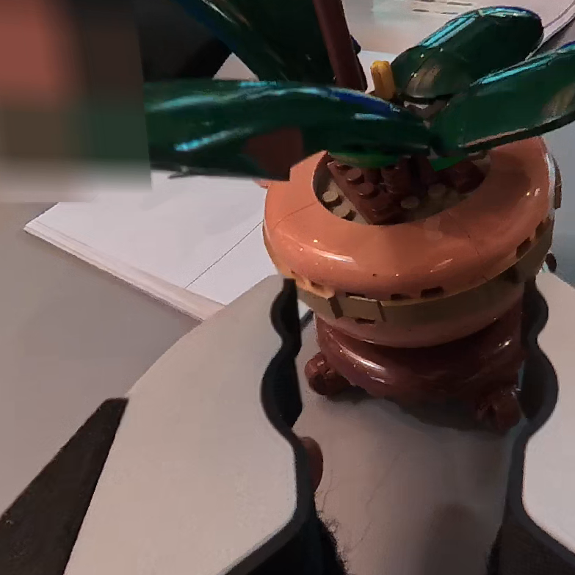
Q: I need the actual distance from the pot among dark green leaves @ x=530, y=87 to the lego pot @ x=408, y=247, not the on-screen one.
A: 4.0 centimetres
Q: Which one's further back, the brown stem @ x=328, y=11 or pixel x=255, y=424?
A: the brown stem @ x=328, y=11
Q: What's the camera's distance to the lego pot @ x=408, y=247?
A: 12.6 centimetres
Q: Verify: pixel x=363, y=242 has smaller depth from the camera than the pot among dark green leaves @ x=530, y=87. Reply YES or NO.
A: NO
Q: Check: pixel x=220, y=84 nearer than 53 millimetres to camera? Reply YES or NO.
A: NO
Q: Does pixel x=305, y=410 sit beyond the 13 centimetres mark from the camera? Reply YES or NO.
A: YES
